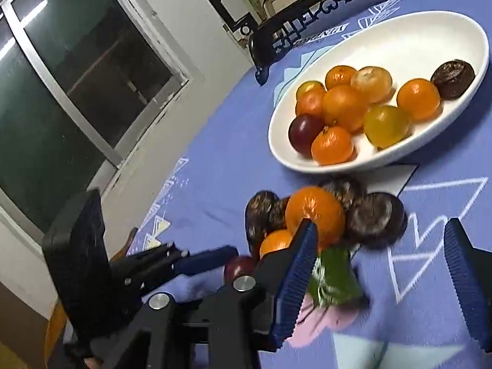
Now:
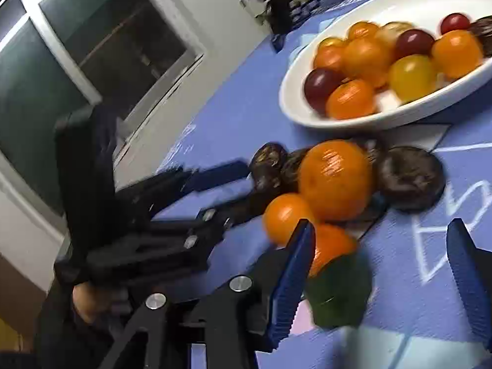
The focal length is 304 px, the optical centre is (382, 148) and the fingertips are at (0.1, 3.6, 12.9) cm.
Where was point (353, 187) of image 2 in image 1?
[330, 228]
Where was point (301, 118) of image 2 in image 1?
[289, 162]
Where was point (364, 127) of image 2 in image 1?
[343, 170]
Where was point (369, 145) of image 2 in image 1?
[346, 187]
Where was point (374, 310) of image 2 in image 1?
[358, 324]
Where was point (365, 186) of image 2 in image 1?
[339, 229]
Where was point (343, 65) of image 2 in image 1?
[323, 112]
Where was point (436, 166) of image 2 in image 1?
[398, 210]
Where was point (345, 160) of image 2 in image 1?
[324, 205]
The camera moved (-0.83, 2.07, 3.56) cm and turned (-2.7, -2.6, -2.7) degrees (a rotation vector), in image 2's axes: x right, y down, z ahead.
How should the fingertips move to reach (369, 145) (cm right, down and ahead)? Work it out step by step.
In image 1: (346, 187)
Lens distortion: small
With the camera's turn undone = (346, 187) rotated by (2.7, 2.6, 2.7) degrees = (359, 171)
Parallax in y = 171 - 145 = 26 px
Pixels from centre = 171 - 148 = 23 px
Depth = (focal length * move down - pixels from centre * move ahead) / parallax = (304 * 2.07 - 23 * 3.56) / 26 = (629.28 - 81.88) / 26 = 547.4 / 26 = 21.1 cm
Right of the camera = (x - centre x) * depth / focal length = (369 - 382) * 21.1 / 304 = -0.9 cm
Down from the camera = (y - centre y) * depth / focal length = (145 - 148) * 21.1 / 304 = -0.2 cm
From the fingertips = (right, down, depth) - fingertips = (-0.9, -0.2, 21.1) - (0.1, 3.6, 12.9) = (-1.0, -3.8, 8.2) cm
Would the fingertips close on that exact spot? no
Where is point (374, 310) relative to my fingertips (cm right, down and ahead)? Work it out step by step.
In image 1: (358, 324)
Lens distortion: too large to triangulate
Depth: about 14.2 cm
Right of the camera: about -0.4 cm
Down from the camera: about 8.4 cm
From the fingertips = (right, down, depth) - fingertips = (-0.4, 8.4, 14.2) - (0.1, 3.6, 12.9) = (-0.5, 4.8, 1.3) cm
Would the fingertips close on that exact spot? no
